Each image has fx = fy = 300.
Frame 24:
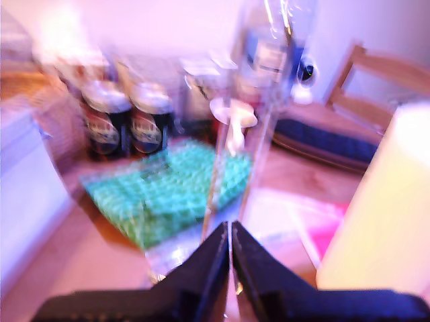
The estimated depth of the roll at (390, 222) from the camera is 26 centimetres.
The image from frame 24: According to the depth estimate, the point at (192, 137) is 60 centimetres from the camera.
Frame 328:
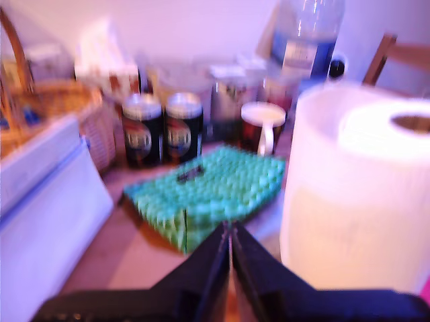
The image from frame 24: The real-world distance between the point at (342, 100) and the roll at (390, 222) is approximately 78 centimetres.
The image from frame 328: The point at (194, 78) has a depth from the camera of 57 centimetres.
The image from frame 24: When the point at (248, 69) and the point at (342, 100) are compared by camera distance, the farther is the point at (342, 100).
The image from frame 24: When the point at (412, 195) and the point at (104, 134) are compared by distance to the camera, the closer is the point at (412, 195).
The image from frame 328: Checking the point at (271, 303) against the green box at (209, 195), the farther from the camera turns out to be the green box at (209, 195).
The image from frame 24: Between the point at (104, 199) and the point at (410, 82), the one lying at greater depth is the point at (410, 82).
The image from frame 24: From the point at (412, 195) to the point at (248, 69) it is 48 centimetres.
